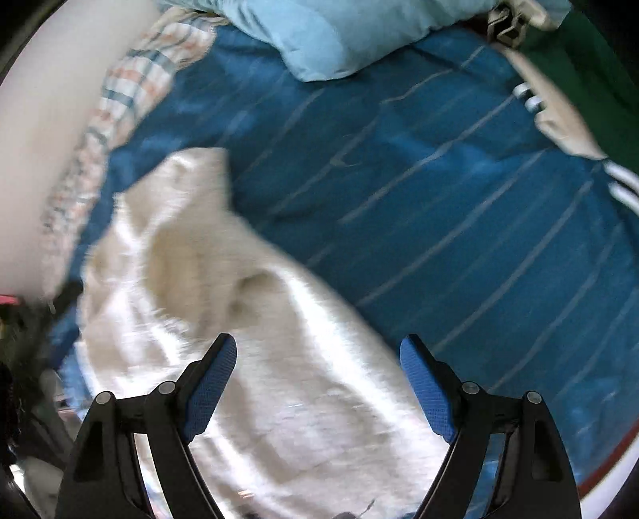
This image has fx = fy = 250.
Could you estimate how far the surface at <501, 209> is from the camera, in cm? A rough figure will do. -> 17 centimetres
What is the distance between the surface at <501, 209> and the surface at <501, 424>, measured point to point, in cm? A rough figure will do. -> 19 centimetres
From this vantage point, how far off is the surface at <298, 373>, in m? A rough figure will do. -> 0.19 metres
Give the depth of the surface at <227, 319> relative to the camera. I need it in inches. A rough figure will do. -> 8 inches
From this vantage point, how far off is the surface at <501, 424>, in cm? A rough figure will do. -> 5 centimetres
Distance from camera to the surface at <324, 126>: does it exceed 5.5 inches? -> Yes
